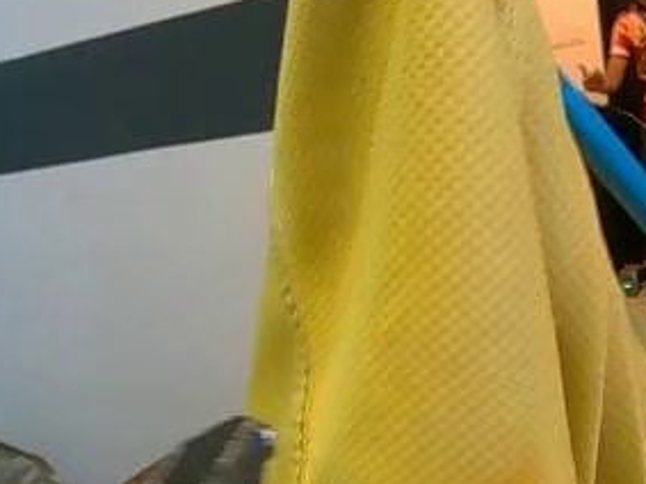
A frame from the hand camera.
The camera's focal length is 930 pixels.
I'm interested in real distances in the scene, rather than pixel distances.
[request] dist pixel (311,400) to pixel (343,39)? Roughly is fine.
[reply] 49mm.
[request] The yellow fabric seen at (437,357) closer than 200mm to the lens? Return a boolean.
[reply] True
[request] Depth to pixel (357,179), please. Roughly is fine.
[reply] 124mm.
